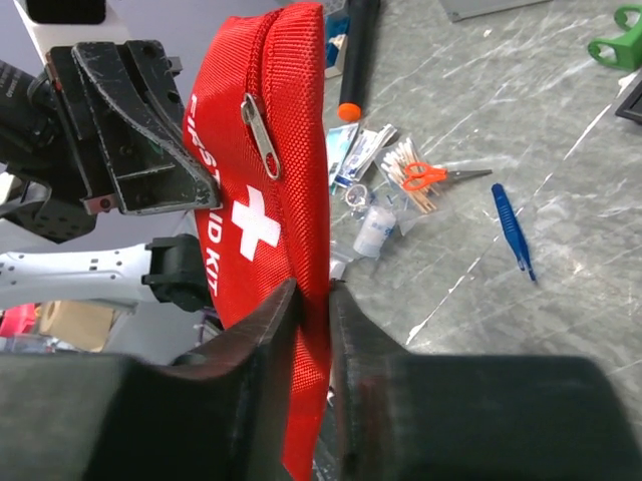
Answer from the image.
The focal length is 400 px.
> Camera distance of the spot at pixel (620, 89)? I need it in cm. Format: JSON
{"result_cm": 35.1}
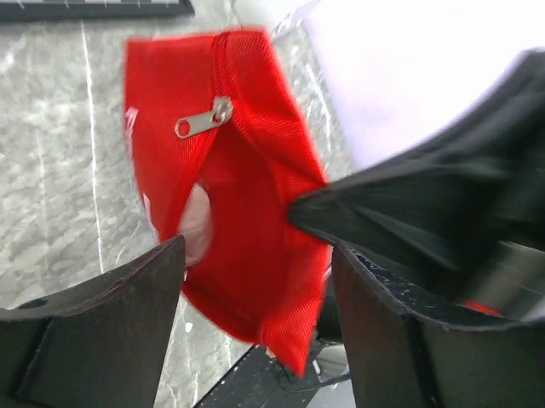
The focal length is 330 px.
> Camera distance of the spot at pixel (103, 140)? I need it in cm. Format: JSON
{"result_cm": 31.0}
